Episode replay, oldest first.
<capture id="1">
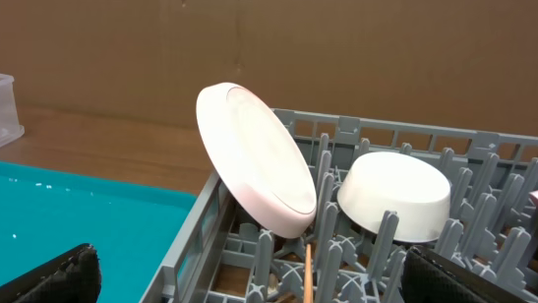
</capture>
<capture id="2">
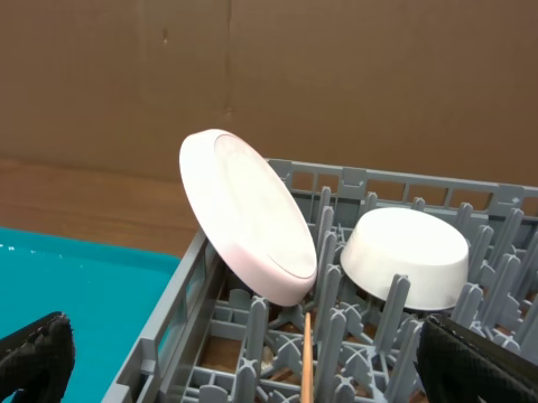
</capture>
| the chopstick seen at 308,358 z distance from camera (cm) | 27.8 |
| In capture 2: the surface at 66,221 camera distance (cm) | 48.8 |
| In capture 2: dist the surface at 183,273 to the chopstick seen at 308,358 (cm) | 11.7 |
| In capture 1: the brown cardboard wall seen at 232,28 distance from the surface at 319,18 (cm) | 15.1 |
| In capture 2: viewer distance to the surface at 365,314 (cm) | 35.2 |
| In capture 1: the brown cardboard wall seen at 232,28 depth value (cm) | 56.2 |
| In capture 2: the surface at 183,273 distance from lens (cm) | 24.7 |
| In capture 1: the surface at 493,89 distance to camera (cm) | 54.8 |
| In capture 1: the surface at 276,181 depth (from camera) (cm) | 29.3 |
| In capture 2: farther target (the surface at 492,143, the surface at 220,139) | surface at 492,143 |
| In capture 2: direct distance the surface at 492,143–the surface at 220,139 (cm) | 45.0 |
